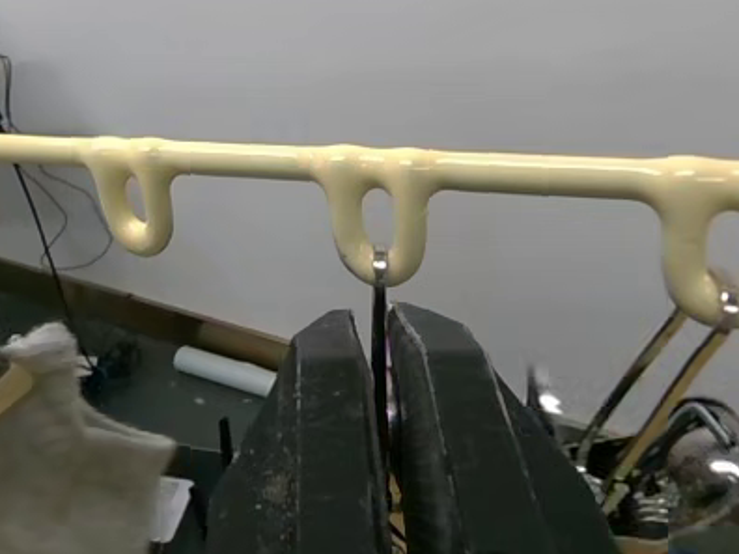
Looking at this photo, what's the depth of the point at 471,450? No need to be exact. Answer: about 71 mm
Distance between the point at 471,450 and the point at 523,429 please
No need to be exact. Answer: about 7 mm
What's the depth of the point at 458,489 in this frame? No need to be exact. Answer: about 66 mm
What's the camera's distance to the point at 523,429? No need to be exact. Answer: about 75 mm
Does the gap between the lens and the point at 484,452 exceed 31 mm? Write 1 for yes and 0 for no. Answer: 1
